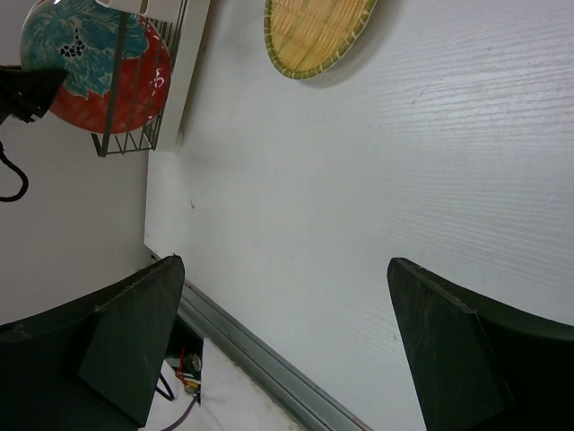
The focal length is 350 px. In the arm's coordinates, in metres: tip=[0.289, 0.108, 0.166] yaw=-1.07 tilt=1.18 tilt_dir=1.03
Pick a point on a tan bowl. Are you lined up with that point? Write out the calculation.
Tan bowl: pixel (316, 34)
Where the gripper would land, going straight down: (463, 252)
Offset right in the image ≈ -0.133 m
Offset up in the image ≈ 0.220 m
Image right, in the arm's axes = (cos(yaw), sin(yaw)) = (cos(-1.07), sin(-1.07)) = (0.480, -0.877)
Image up, in the arm's axes = (-sin(yaw), cos(yaw)) = (0.877, 0.480)
Move = offset right × image right + offset up × image up = -0.133 × (0.480, -0.877) + 0.220 × (0.877, 0.480) = (0.129, 0.222) m
Target = tip + move = (0.289, 0.108) + (0.129, 0.222) = (0.418, 0.330) m
Distance to move = √(0.129² + 0.222²) = 0.257 m
Lined up (within 0.02 m)? 0.257 ≥ 0.02, so no
